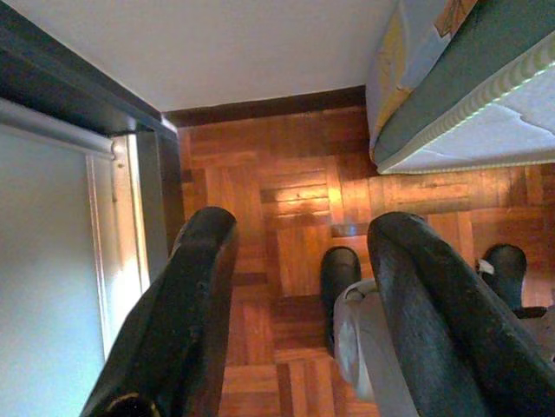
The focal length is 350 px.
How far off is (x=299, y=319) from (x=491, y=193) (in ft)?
1.370

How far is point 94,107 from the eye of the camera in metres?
0.449

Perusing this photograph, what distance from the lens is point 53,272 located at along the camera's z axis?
446mm

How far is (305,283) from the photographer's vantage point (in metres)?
0.662

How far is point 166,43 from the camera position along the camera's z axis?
378 millimetres

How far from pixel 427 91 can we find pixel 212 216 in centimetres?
26.3

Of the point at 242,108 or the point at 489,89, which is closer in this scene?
the point at 489,89

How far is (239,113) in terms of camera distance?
65.6 cm

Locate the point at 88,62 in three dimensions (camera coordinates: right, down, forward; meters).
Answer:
(-0.215, -0.165, 0.399)

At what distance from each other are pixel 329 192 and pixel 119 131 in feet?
1.238

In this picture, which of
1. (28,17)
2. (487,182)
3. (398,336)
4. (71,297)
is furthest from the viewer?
(487,182)

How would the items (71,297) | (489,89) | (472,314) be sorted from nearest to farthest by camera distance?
(472,314), (489,89), (71,297)

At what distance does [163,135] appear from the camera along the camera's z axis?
620mm

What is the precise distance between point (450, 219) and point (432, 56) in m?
0.440

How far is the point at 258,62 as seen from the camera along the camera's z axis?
0.453 meters

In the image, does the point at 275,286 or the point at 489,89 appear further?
the point at 275,286

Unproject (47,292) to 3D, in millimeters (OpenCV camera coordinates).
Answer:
(-284, 102, 433)

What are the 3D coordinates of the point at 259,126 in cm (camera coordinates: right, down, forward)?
(-3.6, -15.7, 67.7)

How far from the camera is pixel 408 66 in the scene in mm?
304

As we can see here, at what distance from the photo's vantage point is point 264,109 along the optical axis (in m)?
0.647

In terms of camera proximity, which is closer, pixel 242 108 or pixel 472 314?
pixel 472 314

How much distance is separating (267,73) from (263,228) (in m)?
0.290

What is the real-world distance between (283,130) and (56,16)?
1.362 feet
